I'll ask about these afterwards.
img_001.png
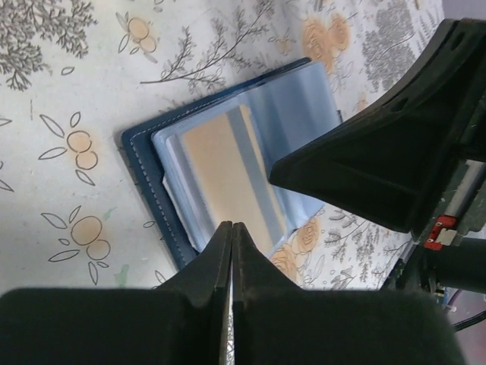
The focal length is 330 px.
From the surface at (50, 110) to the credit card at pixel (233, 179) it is 3.5 inches.
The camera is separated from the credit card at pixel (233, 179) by 6.9 inches.
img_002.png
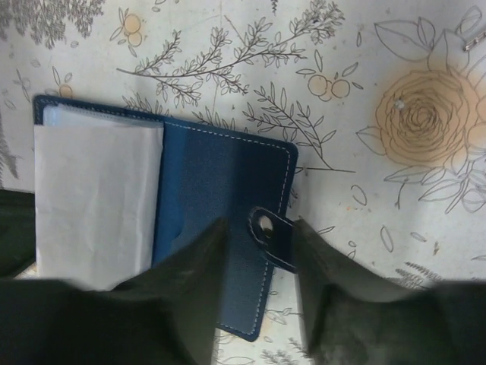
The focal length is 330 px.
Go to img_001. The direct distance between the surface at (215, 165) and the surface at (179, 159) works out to 0.9 inches.
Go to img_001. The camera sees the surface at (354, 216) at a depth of 11.4 inches.
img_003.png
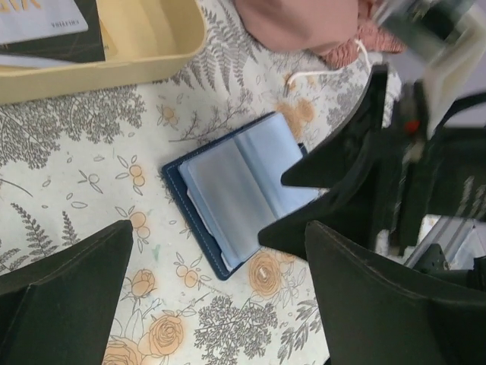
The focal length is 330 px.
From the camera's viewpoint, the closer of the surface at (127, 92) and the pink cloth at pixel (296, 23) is the surface at (127, 92).
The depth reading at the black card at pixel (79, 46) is 8.1 inches.
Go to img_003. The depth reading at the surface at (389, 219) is 6.7 inches.
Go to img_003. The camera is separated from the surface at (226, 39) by 13.4 inches.
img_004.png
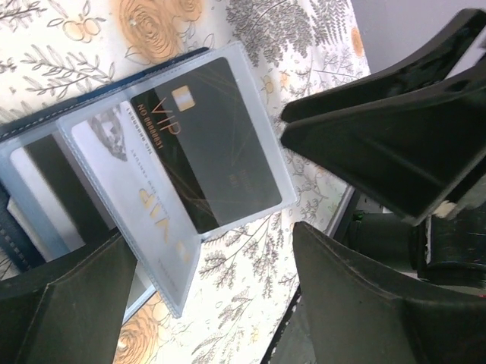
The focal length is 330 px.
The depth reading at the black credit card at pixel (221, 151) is 6.6 inches.
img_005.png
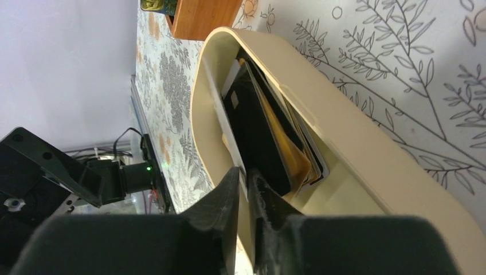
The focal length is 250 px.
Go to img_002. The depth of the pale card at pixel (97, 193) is 6.3 inches.
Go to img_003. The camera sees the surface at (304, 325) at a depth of 12.2 inches.
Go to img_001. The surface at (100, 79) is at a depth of 5.5 inches.
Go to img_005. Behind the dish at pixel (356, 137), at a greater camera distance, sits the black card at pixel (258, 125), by 2.0 inches.
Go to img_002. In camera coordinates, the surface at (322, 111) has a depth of 5.9 inches.
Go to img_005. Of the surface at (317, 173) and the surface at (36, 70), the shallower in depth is the surface at (317, 173).
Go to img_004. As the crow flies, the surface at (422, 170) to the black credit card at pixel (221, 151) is 3.9 inches.
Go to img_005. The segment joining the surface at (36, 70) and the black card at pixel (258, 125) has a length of 26.2 inches.
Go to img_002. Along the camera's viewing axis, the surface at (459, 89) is 5.1 inches out.
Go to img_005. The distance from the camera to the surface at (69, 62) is 23.0 inches.
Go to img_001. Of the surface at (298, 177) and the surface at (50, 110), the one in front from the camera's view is the surface at (50, 110).
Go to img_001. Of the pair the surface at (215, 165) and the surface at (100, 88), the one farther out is the surface at (215, 165).
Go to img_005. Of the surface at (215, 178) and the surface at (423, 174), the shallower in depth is the surface at (423, 174).
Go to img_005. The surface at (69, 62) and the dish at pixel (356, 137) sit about 27.5 inches from each other.
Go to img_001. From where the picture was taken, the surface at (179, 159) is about 6.0 inches away.
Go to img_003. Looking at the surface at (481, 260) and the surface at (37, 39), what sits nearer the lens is the surface at (37, 39).
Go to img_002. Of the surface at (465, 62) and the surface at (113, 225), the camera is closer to the surface at (465, 62).
